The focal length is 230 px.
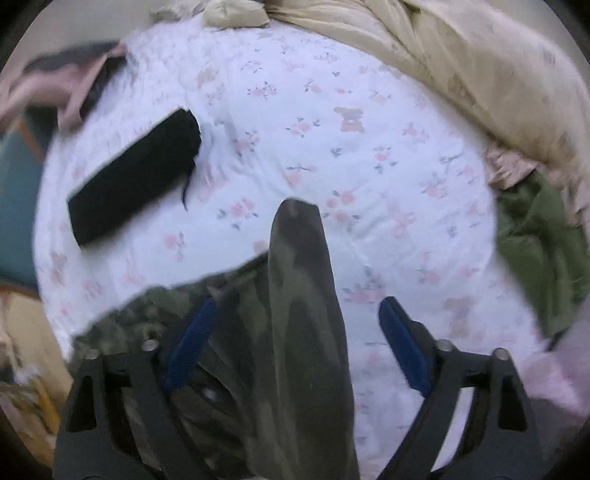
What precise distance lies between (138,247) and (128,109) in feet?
1.223

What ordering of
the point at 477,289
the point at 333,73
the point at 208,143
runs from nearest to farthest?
the point at 477,289, the point at 208,143, the point at 333,73

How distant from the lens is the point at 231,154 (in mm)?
321

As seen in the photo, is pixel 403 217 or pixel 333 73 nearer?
pixel 403 217

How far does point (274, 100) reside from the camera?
0.342m

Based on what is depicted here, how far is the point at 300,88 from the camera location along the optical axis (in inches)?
13.91

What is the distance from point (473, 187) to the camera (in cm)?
30.3

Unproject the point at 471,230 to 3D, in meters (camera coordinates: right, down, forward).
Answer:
(0.270, -0.010, 0.273)

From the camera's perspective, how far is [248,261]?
0.268m

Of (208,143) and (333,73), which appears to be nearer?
(208,143)

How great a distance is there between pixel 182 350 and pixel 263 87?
0.425 m

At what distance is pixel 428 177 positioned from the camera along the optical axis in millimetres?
303

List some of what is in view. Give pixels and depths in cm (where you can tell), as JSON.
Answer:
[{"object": "folded black garment", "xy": [135, 177], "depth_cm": 26.5}, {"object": "camouflage-green corduroy pants", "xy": [302, 295]}, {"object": "beige quilted comforter", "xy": [460, 66]}, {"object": "olive-green cloth", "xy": [531, 243]}]

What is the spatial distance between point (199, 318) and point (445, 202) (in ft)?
1.135

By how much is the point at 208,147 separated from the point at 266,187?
0.126m

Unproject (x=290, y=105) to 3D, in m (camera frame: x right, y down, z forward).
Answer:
(-0.010, -0.224, 0.340)

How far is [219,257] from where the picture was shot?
0.915ft

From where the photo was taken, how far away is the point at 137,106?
14.47 inches
